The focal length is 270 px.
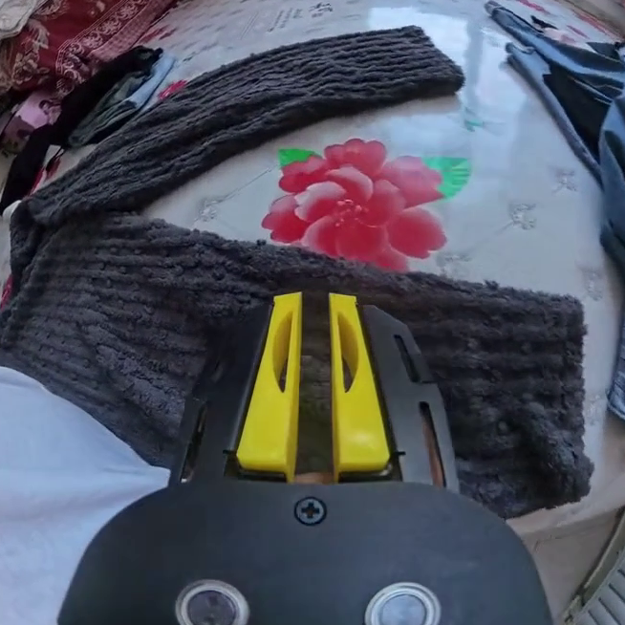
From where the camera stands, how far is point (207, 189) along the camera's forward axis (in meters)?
0.322

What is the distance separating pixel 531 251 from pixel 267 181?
311 millimetres

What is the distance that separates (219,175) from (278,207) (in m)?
0.115

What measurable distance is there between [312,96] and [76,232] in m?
0.414

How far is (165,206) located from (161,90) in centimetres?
40.3

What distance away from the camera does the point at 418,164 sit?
26.7cm

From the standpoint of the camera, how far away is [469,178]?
0.825 ft

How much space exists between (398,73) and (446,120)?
0.101 meters

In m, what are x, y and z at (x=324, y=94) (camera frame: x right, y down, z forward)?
(0.018, -0.290, 0.289)

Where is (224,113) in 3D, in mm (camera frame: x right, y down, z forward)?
(-124, -283, 309)

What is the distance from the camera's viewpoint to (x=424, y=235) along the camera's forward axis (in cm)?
24.9

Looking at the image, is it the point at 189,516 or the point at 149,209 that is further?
the point at 149,209

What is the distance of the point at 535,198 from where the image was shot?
0.232m

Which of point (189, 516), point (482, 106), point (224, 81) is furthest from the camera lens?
point (224, 81)

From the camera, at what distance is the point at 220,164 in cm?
32.8

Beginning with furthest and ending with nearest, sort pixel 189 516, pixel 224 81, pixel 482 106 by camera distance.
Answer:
pixel 224 81 > pixel 482 106 > pixel 189 516

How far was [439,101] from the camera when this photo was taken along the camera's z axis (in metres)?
0.282

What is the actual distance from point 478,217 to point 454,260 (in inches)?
2.38

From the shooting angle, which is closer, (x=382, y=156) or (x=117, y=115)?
(x=382, y=156)

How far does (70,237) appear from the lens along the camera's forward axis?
320 millimetres

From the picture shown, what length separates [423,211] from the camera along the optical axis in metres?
0.255

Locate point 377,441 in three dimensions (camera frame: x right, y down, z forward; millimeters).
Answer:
(17, 34, 64)
